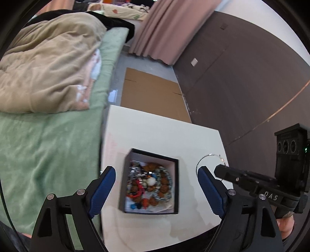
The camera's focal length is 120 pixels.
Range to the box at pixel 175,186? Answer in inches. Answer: 8.8 in
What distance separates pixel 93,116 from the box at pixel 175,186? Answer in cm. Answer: 25.6 cm
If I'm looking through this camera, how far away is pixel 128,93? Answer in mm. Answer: 991 mm
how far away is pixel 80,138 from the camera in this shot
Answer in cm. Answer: 23.3 cm
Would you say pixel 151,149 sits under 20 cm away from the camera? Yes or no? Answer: no
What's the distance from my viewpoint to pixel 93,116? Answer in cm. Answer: 27.5 cm
